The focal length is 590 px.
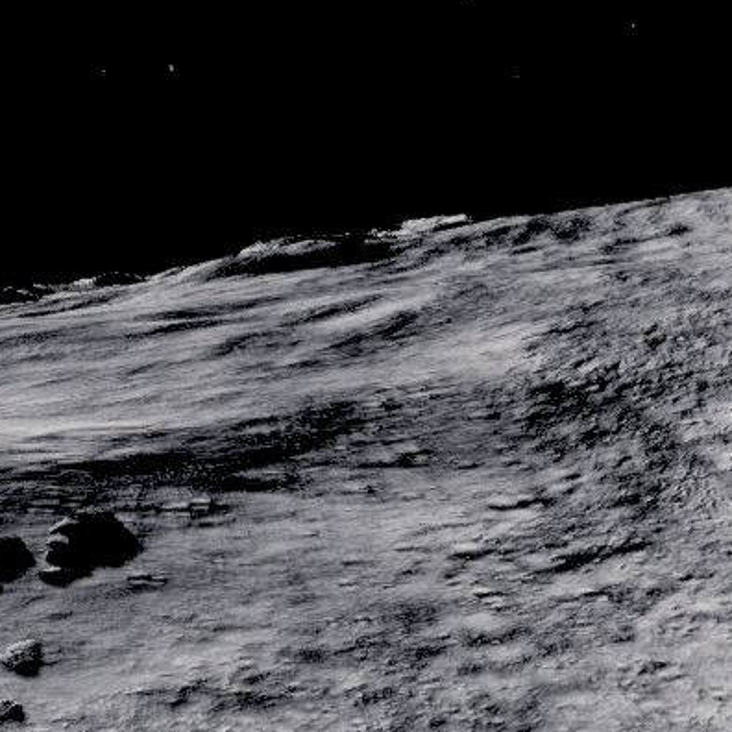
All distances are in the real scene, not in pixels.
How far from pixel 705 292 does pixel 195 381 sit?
49.1m

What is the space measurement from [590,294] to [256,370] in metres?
40.0

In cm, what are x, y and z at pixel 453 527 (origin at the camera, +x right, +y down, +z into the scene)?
(274, 518, 1978)

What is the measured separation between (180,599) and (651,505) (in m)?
16.3

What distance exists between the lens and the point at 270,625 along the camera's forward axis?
1289 cm

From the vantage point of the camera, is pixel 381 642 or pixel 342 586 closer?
pixel 381 642

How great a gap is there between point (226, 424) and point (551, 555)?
19.6 m

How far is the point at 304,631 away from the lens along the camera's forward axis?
42.0ft

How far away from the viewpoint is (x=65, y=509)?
18.4 metres

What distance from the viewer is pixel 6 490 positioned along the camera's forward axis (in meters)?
19.3

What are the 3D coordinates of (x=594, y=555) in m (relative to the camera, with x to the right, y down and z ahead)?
(6.44, 5.38, 17.99)

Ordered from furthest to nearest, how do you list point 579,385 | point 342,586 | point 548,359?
point 548,359 → point 579,385 → point 342,586

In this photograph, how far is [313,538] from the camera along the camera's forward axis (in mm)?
18271

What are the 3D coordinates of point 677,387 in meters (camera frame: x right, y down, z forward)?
(17.36, 1.11, 35.26)

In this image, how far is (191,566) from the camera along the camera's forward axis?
1552 centimetres

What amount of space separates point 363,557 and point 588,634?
20.1 feet

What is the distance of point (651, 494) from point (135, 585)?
1801 centimetres

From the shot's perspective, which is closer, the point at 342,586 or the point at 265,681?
the point at 265,681

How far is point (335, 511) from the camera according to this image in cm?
2087

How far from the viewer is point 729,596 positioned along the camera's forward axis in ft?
50.9

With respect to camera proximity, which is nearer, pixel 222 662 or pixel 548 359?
pixel 222 662

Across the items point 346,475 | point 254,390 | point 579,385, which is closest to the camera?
point 346,475

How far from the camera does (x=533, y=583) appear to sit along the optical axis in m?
16.2
